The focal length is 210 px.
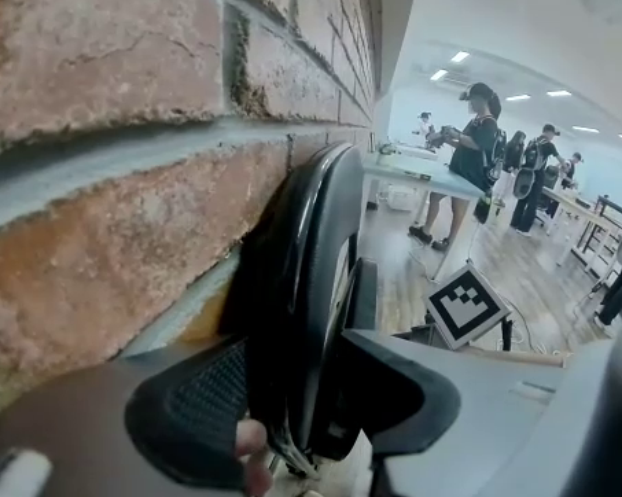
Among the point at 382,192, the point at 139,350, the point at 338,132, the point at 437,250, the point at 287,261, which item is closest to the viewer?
the point at 139,350

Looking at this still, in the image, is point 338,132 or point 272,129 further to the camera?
point 338,132

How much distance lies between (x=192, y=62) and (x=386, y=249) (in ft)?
6.620

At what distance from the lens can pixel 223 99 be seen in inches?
2.53

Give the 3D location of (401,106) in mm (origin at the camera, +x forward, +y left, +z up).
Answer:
(3179, -1701, 2576)

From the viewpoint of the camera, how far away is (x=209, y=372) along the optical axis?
0.064m

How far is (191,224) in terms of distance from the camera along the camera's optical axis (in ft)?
0.224

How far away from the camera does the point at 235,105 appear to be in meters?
0.072

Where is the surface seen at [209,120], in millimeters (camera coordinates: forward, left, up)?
(62, 37, 47)

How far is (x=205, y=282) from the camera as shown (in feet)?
0.275

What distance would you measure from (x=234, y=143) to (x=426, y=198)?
9.046ft

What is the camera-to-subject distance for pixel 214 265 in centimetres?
8.9

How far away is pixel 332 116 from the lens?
23.6 cm

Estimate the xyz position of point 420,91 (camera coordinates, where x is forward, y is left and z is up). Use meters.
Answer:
(3.065, -2.115, 2.909)

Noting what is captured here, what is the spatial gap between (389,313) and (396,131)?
3.599m

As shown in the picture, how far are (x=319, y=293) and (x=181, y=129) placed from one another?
9.3cm

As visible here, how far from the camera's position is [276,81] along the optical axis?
9.5 cm

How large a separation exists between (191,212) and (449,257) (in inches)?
71.13

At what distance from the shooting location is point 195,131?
5.8 cm

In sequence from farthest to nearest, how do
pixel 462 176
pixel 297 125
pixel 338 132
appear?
1. pixel 462 176
2. pixel 338 132
3. pixel 297 125

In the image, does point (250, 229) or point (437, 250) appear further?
point (437, 250)

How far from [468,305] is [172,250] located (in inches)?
9.57
